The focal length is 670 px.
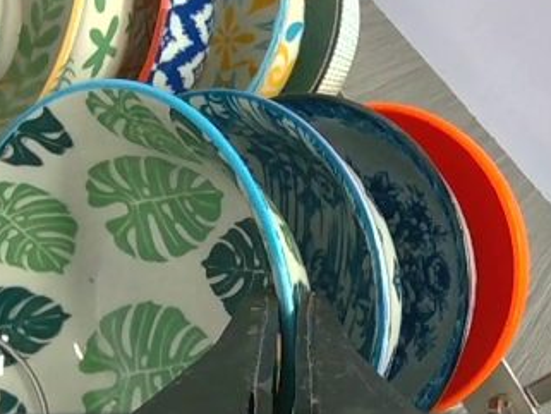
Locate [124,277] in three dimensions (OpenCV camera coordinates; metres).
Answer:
(-0.043, 0.020, 0.193)

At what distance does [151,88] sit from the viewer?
15.5 centimetres

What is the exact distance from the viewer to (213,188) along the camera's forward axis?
0.175 metres

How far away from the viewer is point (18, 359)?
0.192m

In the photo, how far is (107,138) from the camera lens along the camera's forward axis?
177 mm

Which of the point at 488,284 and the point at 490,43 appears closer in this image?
the point at 488,284

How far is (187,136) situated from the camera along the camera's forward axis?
0.531 ft

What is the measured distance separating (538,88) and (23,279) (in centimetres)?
48.8

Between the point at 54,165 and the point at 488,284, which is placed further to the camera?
the point at 488,284

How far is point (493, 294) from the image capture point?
0.206 metres

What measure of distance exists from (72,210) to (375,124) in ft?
0.295

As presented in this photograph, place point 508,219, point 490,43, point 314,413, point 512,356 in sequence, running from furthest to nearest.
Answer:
point 490,43 → point 512,356 → point 508,219 → point 314,413

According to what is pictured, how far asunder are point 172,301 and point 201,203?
30mm

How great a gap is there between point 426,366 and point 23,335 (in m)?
0.117

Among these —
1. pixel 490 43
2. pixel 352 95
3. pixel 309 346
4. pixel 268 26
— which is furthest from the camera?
pixel 490 43

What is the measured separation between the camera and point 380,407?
8.4 centimetres

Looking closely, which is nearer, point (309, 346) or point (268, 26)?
point (309, 346)

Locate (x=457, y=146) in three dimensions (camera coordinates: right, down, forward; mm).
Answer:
(58, -19, 214)

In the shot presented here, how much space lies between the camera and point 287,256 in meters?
0.137

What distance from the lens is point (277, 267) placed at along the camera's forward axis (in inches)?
5.27

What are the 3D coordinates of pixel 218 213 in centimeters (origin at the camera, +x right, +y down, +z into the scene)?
(-1.5, 0.2, 17.7)

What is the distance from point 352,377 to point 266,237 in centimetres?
4.7
